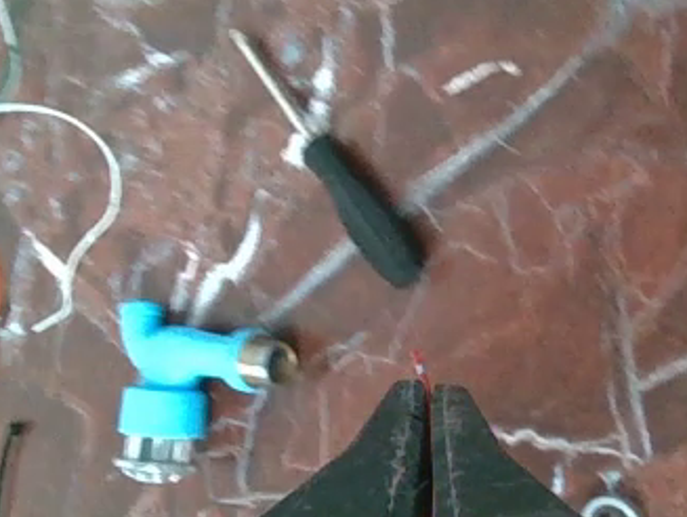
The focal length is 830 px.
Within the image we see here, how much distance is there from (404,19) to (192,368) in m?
0.18

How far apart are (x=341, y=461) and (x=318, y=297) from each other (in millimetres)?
256

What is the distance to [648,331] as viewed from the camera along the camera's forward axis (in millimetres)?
262

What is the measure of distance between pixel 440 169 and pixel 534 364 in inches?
3.24

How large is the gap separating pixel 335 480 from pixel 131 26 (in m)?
0.38

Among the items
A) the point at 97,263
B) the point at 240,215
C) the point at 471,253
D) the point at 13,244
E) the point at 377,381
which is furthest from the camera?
the point at 13,244

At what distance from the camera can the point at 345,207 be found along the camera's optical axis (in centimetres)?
32.7

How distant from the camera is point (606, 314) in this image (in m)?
0.27

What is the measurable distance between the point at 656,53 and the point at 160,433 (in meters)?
0.26

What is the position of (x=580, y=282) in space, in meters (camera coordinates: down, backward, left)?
(0.008, -0.278, -0.082)

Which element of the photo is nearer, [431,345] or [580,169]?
[580,169]

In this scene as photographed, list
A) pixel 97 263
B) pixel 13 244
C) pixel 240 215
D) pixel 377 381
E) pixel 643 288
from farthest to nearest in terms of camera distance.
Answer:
pixel 13 244 > pixel 97 263 > pixel 240 215 > pixel 377 381 > pixel 643 288

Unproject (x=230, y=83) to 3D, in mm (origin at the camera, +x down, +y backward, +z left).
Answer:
(-80, -388, 51)

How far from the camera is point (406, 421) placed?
116mm

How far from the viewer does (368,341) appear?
339 millimetres

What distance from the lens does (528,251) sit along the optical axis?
0.954 ft

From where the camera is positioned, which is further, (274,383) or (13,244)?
(13,244)

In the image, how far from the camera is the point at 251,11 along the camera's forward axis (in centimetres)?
37.9

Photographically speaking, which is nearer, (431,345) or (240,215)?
(431,345)

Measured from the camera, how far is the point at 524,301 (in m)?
0.29

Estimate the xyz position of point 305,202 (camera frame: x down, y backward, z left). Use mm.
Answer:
(-24, -360, 15)

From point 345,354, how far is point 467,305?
65 millimetres

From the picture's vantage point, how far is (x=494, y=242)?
300 mm
